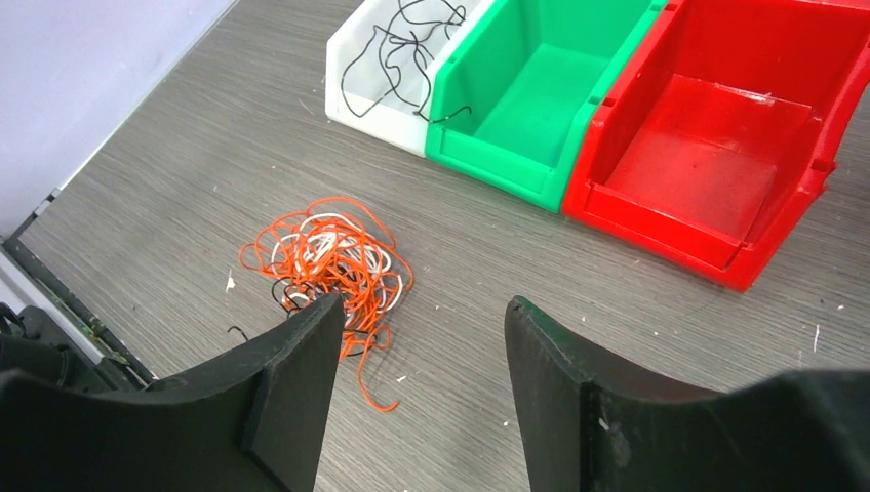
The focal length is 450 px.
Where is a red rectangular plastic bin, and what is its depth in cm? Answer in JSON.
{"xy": [717, 127], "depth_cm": 33.2}
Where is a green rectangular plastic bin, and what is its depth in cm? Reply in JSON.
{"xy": [532, 69], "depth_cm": 40.7}
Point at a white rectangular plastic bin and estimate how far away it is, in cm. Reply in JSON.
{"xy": [369, 53], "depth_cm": 40.1}
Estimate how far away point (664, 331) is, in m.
0.284
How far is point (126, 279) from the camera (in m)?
0.442
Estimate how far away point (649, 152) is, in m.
0.339
